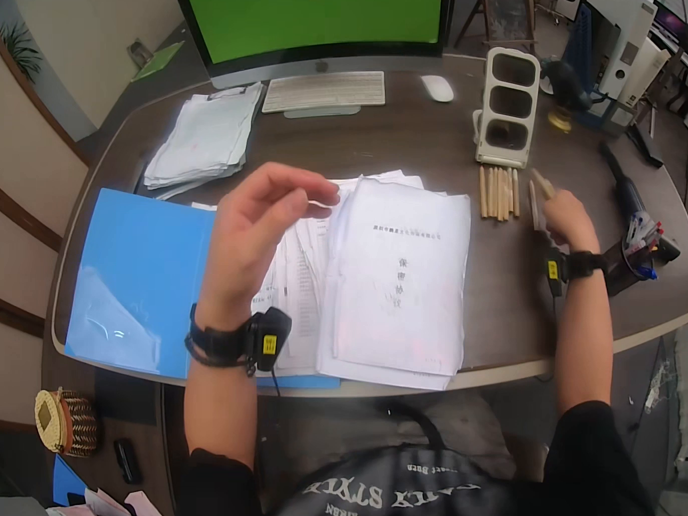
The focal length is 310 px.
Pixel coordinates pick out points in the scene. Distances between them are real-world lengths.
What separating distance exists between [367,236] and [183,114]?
0.619 metres

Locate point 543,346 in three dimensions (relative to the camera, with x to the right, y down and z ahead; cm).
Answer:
(32.8, 14.4, 41.7)

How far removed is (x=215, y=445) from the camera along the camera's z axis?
28.9 centimetres

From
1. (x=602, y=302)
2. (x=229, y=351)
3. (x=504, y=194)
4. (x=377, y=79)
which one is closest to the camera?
(x=229, y=351)

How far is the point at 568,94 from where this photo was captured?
515mm

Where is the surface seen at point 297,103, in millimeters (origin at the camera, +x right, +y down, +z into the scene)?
(-113, -363, 656)

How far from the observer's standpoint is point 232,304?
0.859ft

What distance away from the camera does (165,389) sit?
56.4 cm

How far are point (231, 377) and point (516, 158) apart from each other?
59.9 cm

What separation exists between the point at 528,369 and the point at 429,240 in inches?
10.75

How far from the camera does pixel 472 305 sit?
1.464 ft

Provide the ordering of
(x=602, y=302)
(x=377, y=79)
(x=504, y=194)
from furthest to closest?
(x=377, y=79) > (x=504, y=194) > (x=602, y=302)

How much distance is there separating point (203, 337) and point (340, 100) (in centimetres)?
58.6

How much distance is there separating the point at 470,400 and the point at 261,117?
765mm

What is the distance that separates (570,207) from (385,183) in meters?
0.302

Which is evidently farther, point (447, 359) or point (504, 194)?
point (504, 194)

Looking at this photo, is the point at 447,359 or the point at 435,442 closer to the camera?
the point at 447,359

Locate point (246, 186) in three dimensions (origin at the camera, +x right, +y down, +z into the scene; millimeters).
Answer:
(-78, -57, 236)

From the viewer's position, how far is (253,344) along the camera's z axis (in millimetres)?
292

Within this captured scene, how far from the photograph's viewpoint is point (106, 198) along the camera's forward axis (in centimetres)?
45.0

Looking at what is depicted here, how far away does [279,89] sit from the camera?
0.680 m

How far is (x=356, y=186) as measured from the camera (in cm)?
50.1

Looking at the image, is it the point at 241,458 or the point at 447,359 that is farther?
the point at 447,359
